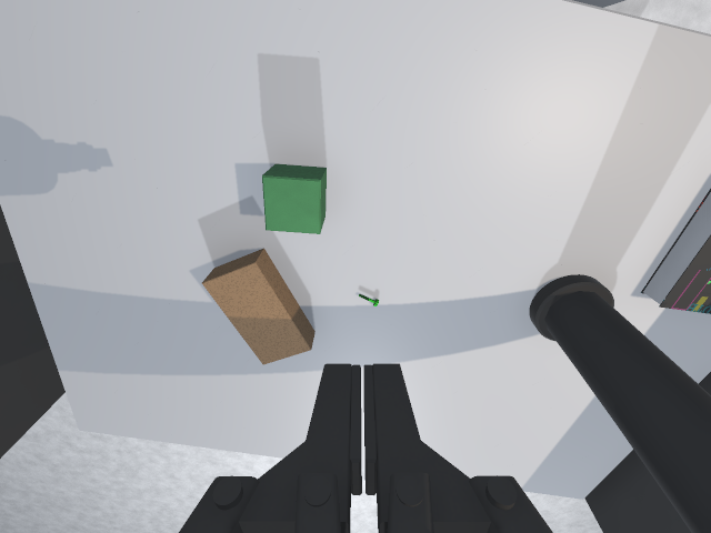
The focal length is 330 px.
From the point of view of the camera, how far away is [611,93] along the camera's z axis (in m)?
0.30

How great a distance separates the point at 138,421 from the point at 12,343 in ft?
0.72

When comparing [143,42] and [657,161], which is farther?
[657,161]

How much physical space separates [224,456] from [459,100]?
213.1 cm

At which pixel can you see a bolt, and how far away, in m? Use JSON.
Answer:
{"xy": [373, 301], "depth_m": 0.409}

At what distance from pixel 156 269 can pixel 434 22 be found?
1.298 feet

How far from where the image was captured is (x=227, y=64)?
0.30 meters

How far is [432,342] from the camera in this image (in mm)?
447

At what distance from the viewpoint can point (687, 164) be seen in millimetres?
328

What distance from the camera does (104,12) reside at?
0.28 m

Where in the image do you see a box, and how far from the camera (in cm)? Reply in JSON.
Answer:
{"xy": [261, 307], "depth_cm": 38.1}

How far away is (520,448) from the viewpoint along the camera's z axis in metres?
0.55

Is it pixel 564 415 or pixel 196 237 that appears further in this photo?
pixel 564 415

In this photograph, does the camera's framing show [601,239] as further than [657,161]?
Yes

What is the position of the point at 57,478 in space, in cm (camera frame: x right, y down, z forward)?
(-180.9, 128.3, 199.2)

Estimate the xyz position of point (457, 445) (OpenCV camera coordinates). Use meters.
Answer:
(0.172, 0.303, 0.555)

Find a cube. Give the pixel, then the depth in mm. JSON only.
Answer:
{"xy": [294, 198], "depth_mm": 300}

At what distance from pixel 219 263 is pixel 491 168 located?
32.4 centimetres

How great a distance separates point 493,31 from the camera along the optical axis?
0.28m

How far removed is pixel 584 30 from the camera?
0.912ft
